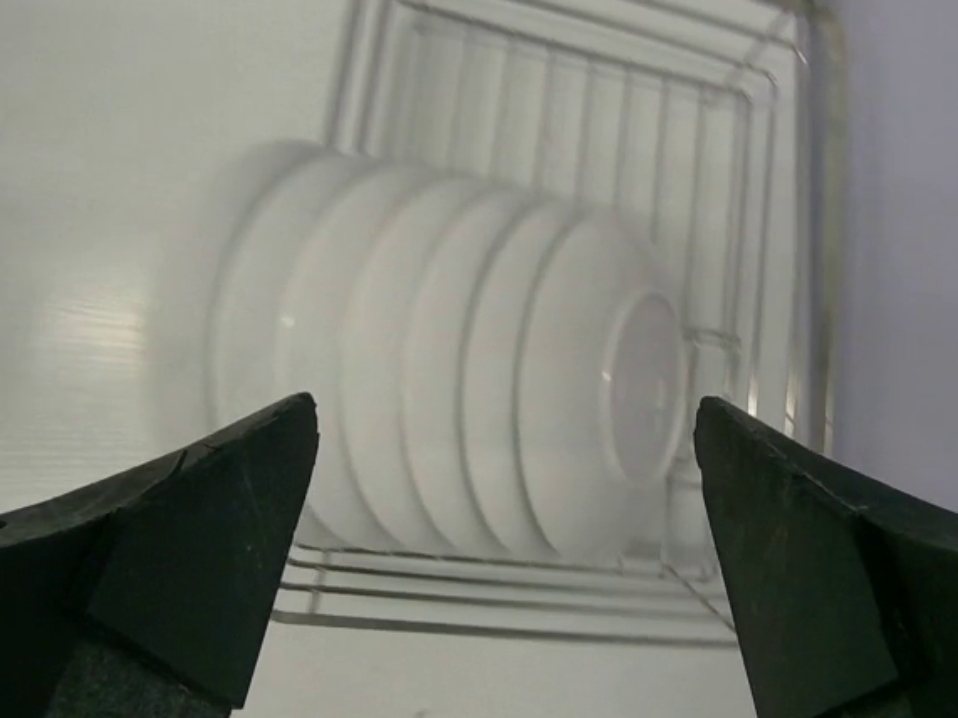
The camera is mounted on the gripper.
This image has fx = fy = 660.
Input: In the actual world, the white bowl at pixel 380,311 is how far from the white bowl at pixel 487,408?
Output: approx. 0.063 m
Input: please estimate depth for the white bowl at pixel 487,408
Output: approx. 0.291 m
